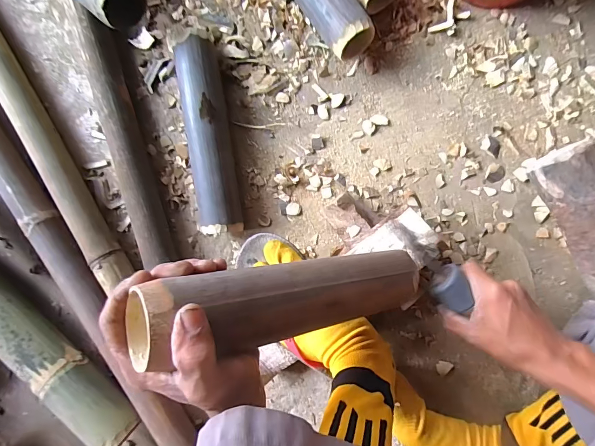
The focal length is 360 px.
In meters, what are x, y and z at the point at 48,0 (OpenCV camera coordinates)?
(-0.361, -0.323, 0.536)

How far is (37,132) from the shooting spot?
1.647ft

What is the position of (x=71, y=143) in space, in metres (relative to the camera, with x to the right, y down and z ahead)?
(-0.331, -0.116, 0.538)

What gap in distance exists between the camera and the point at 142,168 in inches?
19.93

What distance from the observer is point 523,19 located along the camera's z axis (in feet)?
1.482

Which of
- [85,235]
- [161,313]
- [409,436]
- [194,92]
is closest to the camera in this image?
[161,313]

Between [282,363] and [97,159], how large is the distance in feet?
1.311

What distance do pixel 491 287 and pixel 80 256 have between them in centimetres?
51.9

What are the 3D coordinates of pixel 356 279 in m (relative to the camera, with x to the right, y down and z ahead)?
(0.049, 0.047, 0.304)

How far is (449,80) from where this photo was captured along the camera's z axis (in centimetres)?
46.9

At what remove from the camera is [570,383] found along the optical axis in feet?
1.000

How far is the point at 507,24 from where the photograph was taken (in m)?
0.455

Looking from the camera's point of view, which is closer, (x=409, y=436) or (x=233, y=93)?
(x=409, y=436)

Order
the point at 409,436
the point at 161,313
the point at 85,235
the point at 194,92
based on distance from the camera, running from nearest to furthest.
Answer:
the point at 161,313 < the point at 409,436 < the point at 194,92 < the point at 85,235

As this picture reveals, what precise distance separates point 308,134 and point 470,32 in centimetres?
24.3

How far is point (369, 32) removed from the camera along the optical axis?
0.435 m

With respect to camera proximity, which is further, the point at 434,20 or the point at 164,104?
the point at 164,104

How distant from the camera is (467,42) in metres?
0.462

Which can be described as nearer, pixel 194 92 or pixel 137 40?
pixel 194 92

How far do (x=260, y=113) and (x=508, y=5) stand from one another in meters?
0.335

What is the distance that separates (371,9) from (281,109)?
16.5cm

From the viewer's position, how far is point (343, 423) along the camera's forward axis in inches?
11.23

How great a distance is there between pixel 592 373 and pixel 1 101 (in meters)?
0.745
